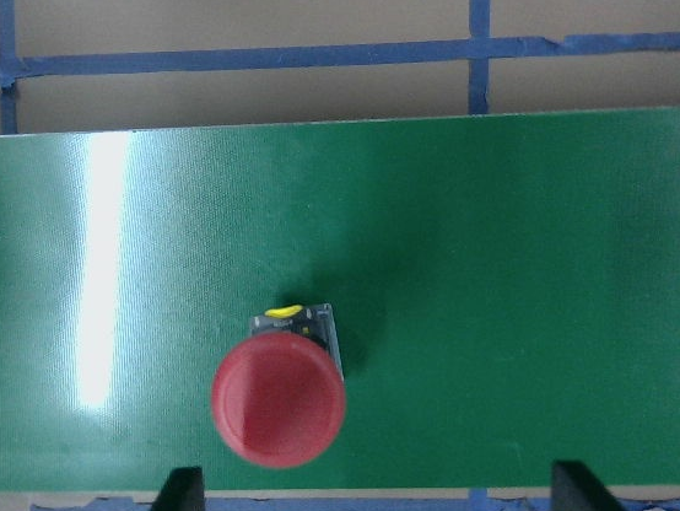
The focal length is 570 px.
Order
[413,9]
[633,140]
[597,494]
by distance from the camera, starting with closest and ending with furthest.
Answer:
[597,494] → [633,140] → [413,9]

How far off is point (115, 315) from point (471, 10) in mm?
219

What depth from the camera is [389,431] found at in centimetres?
23.0

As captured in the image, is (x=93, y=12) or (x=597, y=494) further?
(x=93, y=12)

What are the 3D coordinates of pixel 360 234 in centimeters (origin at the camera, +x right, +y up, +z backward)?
(0.8, 0.9, -22.8)

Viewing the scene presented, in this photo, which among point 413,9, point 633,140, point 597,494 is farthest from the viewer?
point 413,9

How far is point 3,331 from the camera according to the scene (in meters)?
0.236

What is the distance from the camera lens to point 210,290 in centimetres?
23.2

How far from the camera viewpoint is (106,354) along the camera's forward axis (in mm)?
235

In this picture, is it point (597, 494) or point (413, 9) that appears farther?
point (413, 9)

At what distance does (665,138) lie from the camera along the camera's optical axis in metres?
0.221

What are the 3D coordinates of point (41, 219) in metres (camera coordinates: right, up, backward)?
(-0.123, 0.015, -0.233)

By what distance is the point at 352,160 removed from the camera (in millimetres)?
226

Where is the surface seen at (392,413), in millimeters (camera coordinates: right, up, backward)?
(21, -64, -230)

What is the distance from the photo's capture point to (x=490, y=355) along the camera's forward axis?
228 mm

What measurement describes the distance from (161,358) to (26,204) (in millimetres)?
84

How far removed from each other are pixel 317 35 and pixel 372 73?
3.3 centimetres

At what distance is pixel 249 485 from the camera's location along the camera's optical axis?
9.17 inches

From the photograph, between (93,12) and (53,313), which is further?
(93,12)

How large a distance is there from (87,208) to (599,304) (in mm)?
209

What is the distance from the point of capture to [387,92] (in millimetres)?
288

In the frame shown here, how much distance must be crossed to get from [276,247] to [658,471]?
0.580 ft

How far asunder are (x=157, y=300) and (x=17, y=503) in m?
0.184
